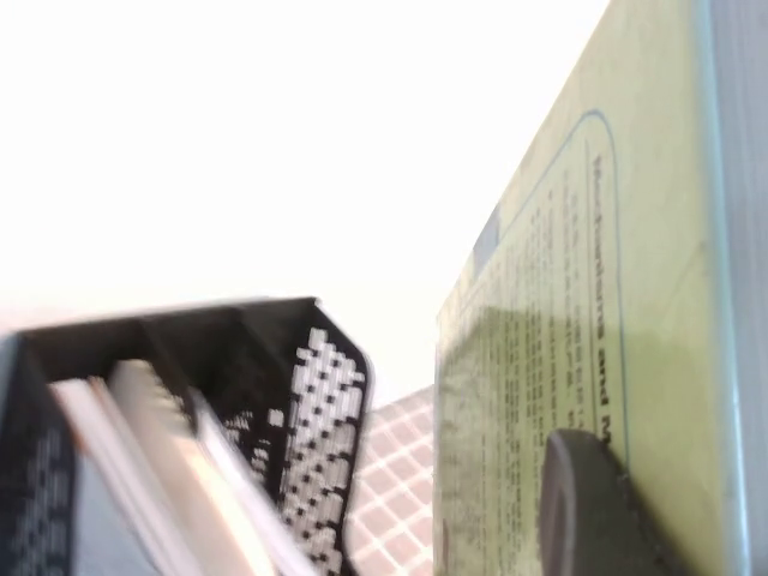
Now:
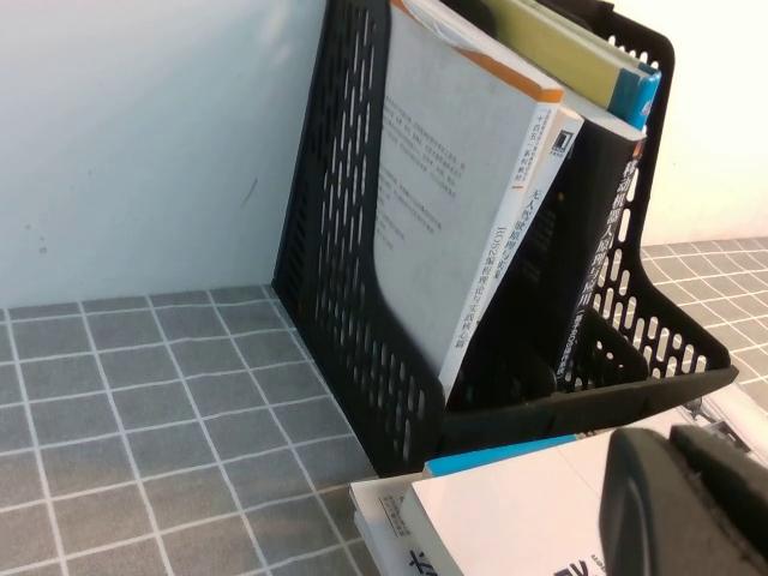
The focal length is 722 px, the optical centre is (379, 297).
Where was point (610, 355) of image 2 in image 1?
out of view
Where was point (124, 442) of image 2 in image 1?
out of view
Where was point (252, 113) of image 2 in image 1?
out of view
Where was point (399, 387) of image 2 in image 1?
out of view
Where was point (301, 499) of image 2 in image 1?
out of view
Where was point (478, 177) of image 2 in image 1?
out of view
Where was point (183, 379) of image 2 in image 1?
out of view
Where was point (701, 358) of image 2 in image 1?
out of view
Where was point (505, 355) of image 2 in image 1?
out of view
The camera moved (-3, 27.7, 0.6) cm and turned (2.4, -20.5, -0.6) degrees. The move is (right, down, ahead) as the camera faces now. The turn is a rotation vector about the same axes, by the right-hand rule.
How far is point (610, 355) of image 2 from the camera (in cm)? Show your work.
Same point in image 1: out of view, so can't triangulate
Depth ≈ 52.9 cm
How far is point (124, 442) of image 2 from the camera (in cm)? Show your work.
Same point in image 1: out of view, so can't triangulate
Depth ≈ 45.9 cm
